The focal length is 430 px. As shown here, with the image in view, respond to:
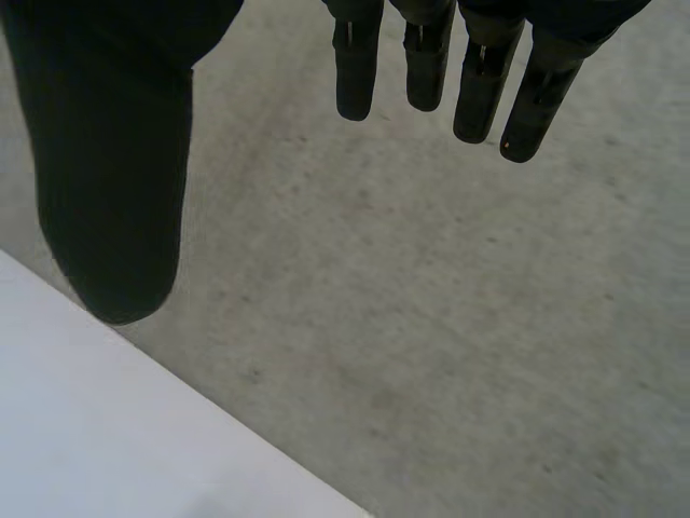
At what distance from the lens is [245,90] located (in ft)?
2.172

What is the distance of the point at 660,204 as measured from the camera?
58.9cm

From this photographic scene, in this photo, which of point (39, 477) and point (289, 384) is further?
point (289, 384)

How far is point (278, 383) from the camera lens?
659 mm

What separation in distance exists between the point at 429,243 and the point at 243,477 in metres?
0.415

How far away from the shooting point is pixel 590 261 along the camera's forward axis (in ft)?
1.973

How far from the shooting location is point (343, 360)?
0.647m

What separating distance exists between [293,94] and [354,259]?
27.0 centimetres

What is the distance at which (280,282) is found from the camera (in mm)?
657

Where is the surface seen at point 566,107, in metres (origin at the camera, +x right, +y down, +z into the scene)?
(0.322, -0.212, 0.602)

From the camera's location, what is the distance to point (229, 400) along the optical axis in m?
0.668

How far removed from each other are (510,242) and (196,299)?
48.7cm

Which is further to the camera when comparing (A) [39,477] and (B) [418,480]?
(B) [418,480]

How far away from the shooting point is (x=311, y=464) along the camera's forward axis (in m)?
0.653

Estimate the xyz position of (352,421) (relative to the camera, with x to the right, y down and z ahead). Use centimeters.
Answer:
(1.6, 25.2, 64.6)

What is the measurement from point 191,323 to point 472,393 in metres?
0.446

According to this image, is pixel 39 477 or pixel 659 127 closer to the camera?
pixel 39 477

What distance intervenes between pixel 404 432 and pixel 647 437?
1.113 ft

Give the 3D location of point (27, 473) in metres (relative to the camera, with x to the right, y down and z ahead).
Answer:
(-0.299, 0.207, 0.401)

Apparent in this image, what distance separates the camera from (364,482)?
0.645 metres

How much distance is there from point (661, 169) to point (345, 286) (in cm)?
47.5
